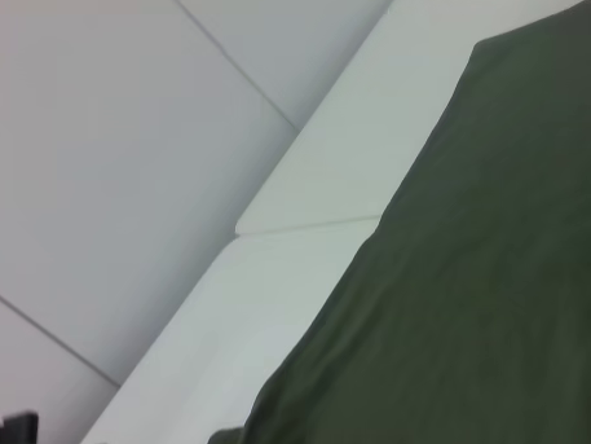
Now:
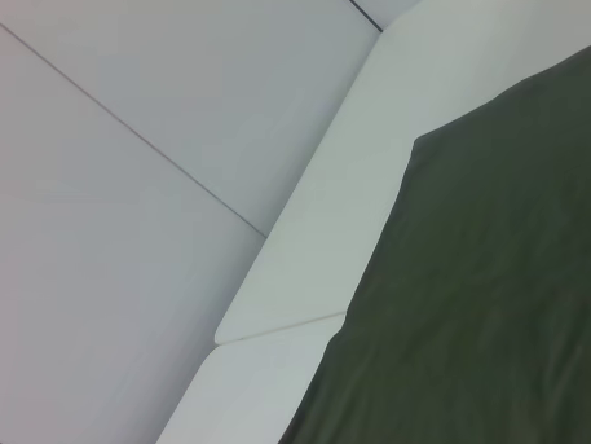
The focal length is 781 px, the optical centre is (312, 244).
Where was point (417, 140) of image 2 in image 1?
[478, 44]
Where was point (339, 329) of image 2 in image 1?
[372, 233]
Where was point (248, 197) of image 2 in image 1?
[286, 87]
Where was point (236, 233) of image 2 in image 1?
[268, 124]
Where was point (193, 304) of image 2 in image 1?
[217, 191]
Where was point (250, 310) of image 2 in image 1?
[276, 204]
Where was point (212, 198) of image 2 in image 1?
[249, 83]
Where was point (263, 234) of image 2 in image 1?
[295, 128]
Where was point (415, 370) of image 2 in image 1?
[453, 284]
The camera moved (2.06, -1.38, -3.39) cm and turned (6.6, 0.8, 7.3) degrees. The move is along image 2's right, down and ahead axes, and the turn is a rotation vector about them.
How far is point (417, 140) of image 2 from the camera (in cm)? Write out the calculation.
In image 1: (478, 44)
Lens distortion: small
With the camera's turn undone = (478, 44) rotated by (-6.6, -0.8, -7.3) degrees = (442, 120)
Disparity in x = 442 − 417 = 25 px
Pixels from centre = 442 − 312 = 130 px
Depth = (focal length × move right − pixels from centre × move ahead) ÷ disparity = (781 × 2.06 − 130 × (-3.39)) ÷ 25 = (1608.86 − (-440.7)) ÷ 25 = 2049.56 ÷ 25 = 82.0 cm
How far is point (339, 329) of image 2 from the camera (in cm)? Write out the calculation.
In image 1: (372, 233)
Lens distortion: small
With the camera's turn undone = (372, 233) rotated by (-6.6, -0.8, -7.3) degrees = (365, 316)
Disparity in x = 365 − 339 = 26 px
Pixels from centre = 365 − 312 = 53 px
Depth = (focal length × move right − pixels from centre × move ahead) ÷ disparity = (781 × 2.06 − 53 × (-3.39)) ÷ 26 = (1608.86 − (-179.67)) ÷ 26 = 1788.53 ÷ 26 = 68.8 cm
